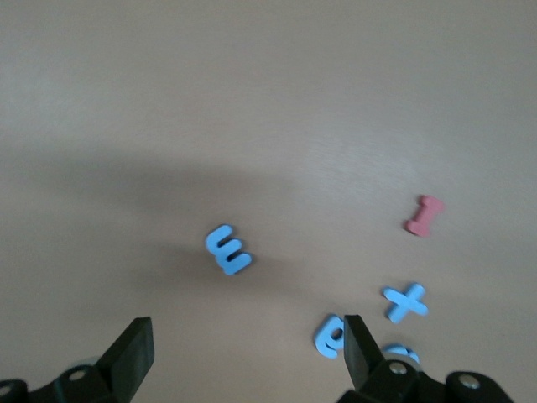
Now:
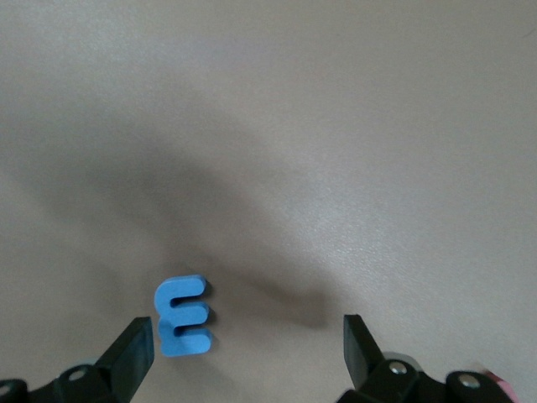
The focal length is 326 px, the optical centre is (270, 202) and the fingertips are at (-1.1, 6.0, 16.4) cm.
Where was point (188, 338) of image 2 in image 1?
[237, 260]
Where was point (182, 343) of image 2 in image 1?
[234, 263]
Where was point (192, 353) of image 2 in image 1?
[242, 266]
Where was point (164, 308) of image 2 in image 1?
[215, 249]
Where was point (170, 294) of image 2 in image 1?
[215, 239]
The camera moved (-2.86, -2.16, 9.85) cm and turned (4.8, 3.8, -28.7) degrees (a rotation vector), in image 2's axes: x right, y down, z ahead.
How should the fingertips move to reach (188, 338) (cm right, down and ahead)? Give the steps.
Match in image 1: (237, 260)
Lens distortion: small
Without the rotation = (237, 260) rotated by (-4.8, -3.8, 28.7) degrees = (184, 259)
Disparity in y = 259 - 338 = -79 px
Pixels from centre = 259 - 202 = 57 px
Depth = (focal length * move down - pixels from centre * move ahead) / disparity = (326 * (-2.16) - 57 * 9.85) / (-79) = (-704.16 - 561.45) / (-79) = -1265.61 / (-79) = 16.0 cm
Right of the camera = (x - centre x) * depth / focal length = (188 - 270) * 16.0 / 326 = -4.0 cm
Down from the camera = (y - centre y) * depth / focal length = (338 - 202) * 16.0 / 326 = 6.7 cm
Offset = (right, down, depth) - fingertips = (-4.0, 6.7, 16.0) - (-1.1, 6.0, 16.4) = (-2.9, 0.7, -0.4) cm
If I closed now, would that point be between the fingertips? maybe
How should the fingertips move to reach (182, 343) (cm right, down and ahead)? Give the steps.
Match in image 1: (234, 263)
Lens distortion: small
Without the rotation = (234, 263) rotated by (-4.8, -3.8, 28.7) degrees = (179, 260)
Disparity in y = 260 - 343 = -83 px
Pixels from centre = 260 - 202 = 58 px
Depth = (focal length * move down - pixels from centre * move ahead) / disparity = (326 * (-2.16) - 58 * 9.85) / (-83) = (-704.16 - 571.3) / (-83) = -1275.46 / (-83) = 15.4 cm
Right of the camera = (x - centre x) * depth / focal length = (182 - 270) * 15.4 / 326 = -4.2 cm
Down from the camera = (y - centre y) * depth / focal length = (343 - 202) * 15.4 / 326 = 6.7 cm
Offset = (right, down, depth) - fingertips = (-4.2, 6.7, 15.4) - (-1.1, 6.0, 16.4) = (-3.1, 0.7, -1.0) cm
If I closed now, would that point be between the fingertips? maybe
